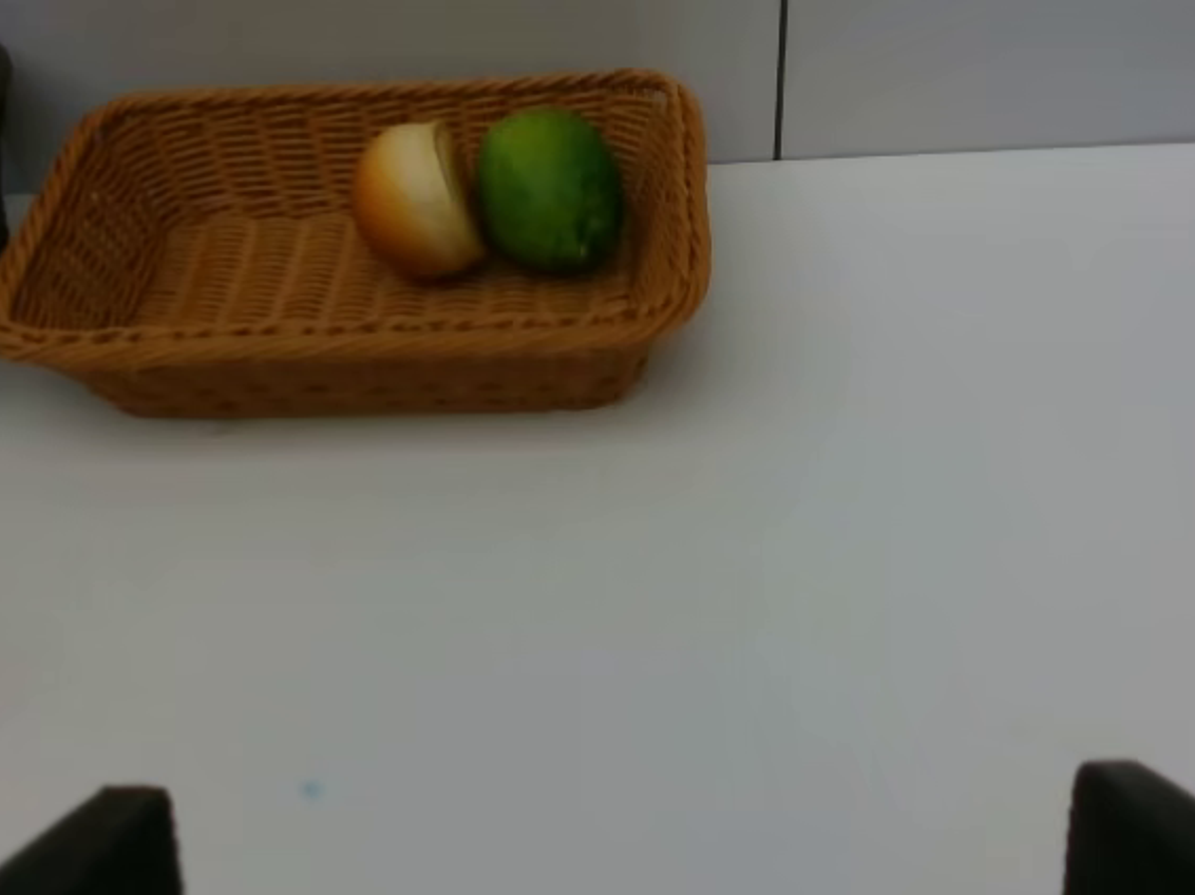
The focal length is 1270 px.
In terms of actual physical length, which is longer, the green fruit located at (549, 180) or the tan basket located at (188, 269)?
The tan basket.
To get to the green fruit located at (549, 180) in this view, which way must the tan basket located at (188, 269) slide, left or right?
Right.
